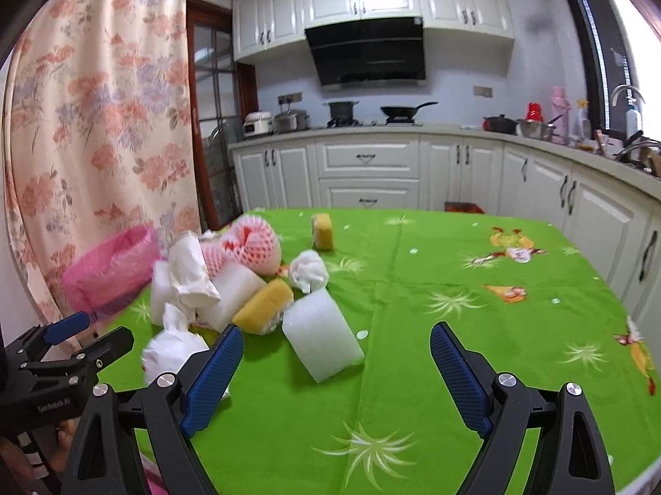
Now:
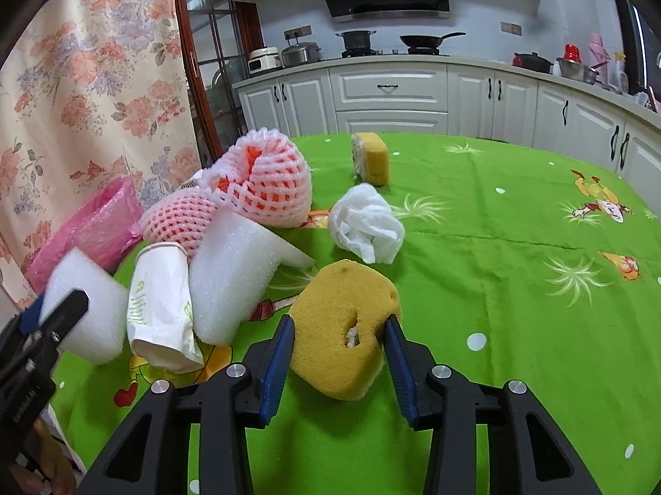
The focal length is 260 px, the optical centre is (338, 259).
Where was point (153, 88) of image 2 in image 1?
[166, 150]
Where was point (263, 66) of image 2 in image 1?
[256, 130]
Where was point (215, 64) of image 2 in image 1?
[214, 122]
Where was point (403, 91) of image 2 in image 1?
[379, 160]
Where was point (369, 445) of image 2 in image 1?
[295, 378]
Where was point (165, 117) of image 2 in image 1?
[173, 176]
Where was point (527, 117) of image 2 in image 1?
[493, 177]
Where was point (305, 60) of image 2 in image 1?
[294, 127]
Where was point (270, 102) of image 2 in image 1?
[261, 166]
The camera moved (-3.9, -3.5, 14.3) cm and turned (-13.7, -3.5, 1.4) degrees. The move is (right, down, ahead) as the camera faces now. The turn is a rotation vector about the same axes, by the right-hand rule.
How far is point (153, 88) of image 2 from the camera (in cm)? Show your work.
In image 1: (166, 150)
Lens distortion: too large to triangulate
Depth by eye ≈ 44.4 cm
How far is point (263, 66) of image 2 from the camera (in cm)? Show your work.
In image 1: (256, 130)
Lens distortion: too large to triangulate
Depth by eye ≈ 152.0 cm
